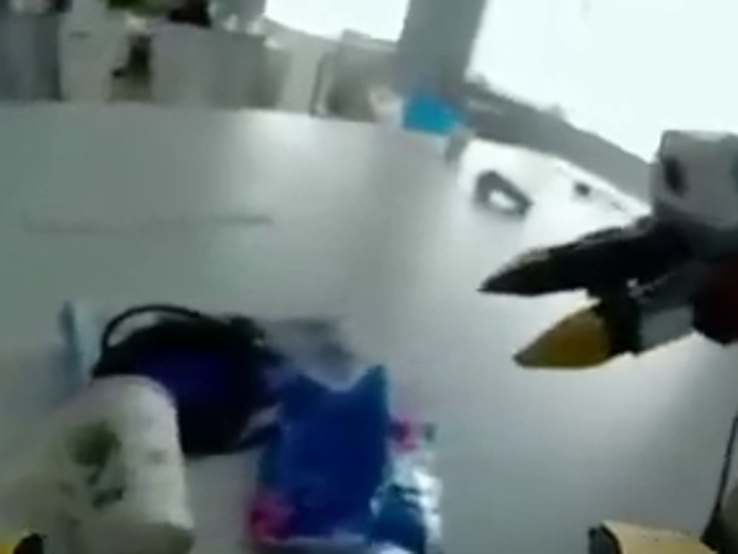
- the surface at (229, 258) z-depth: 54.2 centimeters
- the surface at (107, 274) z-depth: 45.1 centimeters
- the surface at (248, 521) z-depth: 27.5 centimeters
